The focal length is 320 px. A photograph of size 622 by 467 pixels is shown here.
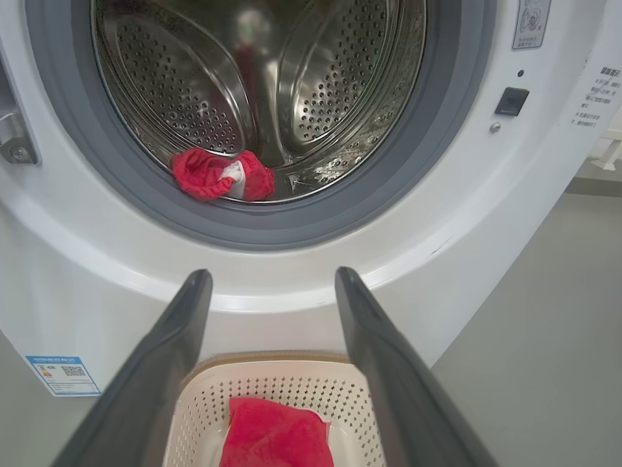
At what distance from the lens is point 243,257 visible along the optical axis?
35.3 cm

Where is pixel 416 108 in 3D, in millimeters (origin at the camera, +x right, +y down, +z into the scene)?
(100, -119, 321)

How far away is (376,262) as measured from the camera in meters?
0.364

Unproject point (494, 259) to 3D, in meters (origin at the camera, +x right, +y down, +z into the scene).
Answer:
(0.192, 0.028, 0.355)

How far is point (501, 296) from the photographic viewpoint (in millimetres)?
862

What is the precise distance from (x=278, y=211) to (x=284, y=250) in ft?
0.142

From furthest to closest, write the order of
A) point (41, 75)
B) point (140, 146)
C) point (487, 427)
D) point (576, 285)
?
point (576, 285)
point (487, 427)
point (140, 146)
point (41, 75)

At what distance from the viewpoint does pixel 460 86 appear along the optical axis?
0.890 feet

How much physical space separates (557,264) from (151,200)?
121.0 cm

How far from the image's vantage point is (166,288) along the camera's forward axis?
34.0 cm

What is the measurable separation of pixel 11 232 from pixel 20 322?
5.04 inches

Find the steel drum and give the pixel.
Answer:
(311,85)

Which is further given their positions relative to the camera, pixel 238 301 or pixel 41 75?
pixel 238 301

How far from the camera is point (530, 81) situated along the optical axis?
27.6 cm

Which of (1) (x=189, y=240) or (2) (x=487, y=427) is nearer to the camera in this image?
(1) (x=189, y=240)

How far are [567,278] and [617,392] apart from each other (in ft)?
1.258

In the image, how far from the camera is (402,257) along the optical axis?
36.2 centimetres

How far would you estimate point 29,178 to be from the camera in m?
0.241
